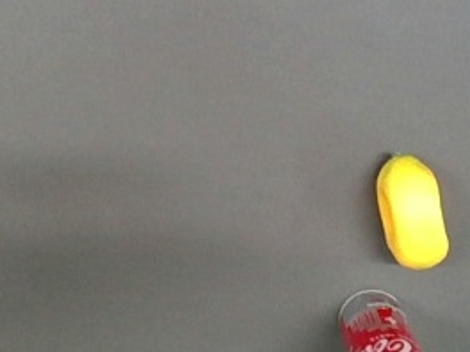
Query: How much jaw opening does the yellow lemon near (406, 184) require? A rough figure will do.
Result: Approximately 41 mm.
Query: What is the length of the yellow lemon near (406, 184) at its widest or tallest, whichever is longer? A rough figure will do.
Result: Approximately 84 mm.
